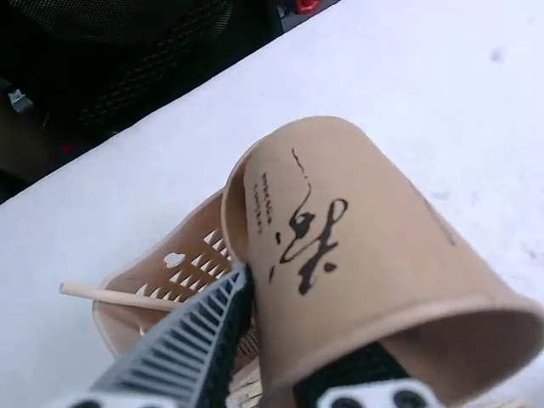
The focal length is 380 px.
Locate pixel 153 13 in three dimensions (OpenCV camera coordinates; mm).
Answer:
(-156, -255, 515)

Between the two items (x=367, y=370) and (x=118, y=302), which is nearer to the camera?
(x=367, y=370)

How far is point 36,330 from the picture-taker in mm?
356

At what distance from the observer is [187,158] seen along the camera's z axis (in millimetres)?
388

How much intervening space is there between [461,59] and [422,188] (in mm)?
140

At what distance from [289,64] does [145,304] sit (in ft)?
0.974

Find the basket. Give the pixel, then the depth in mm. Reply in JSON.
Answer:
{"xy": [171, 271], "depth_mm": 216}

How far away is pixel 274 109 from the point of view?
0.389 metres

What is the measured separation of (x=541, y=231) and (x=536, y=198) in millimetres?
28

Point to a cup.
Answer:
[356, 255]

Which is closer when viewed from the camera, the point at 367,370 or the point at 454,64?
the point at 367,370

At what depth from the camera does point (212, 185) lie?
14.65 inches

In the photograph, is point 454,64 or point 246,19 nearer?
point 454,64

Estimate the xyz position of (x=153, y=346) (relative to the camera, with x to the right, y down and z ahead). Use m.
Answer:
(-0.028, 0.034, 0.092)

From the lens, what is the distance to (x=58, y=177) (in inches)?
16.07

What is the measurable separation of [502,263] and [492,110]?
5.48 inches

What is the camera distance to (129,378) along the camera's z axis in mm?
83

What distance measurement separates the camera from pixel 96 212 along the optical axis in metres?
0.385

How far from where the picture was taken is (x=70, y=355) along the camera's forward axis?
0.343 metres
